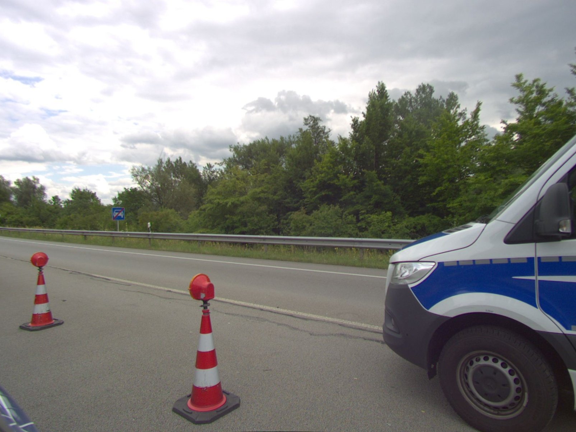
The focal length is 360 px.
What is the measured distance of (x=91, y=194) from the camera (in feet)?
208

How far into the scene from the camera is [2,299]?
6786 mm

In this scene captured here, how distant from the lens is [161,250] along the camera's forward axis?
54.8 ft

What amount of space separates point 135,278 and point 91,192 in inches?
2459

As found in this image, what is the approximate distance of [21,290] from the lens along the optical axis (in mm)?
7556

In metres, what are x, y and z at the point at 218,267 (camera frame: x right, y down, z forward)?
(-2.17, 1.55, 11.19)

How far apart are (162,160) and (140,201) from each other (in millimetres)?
7310

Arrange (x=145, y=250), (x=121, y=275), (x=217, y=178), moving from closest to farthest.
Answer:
(x=121, y=275)
(x=145, y=250)
(x=217, y=178)

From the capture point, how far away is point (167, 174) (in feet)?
171

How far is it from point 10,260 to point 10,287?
24.6 feet

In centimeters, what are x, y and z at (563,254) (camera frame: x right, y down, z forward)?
(163, 22, 216)

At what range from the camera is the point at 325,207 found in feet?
55.9

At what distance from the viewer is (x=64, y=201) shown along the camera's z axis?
60.3 m

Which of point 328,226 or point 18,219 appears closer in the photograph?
point 328,226

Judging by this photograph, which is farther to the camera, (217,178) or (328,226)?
(217,178)

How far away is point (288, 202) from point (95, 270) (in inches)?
486

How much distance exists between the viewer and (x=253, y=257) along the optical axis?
43.6 feet

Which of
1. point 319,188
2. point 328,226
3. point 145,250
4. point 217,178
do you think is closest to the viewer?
point 328,226

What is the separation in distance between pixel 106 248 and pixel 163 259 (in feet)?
24.9

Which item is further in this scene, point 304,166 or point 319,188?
point 304,166

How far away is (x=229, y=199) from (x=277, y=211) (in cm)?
297

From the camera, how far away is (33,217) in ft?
204

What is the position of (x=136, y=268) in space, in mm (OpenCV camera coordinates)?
(-4694, 1569, 11046)
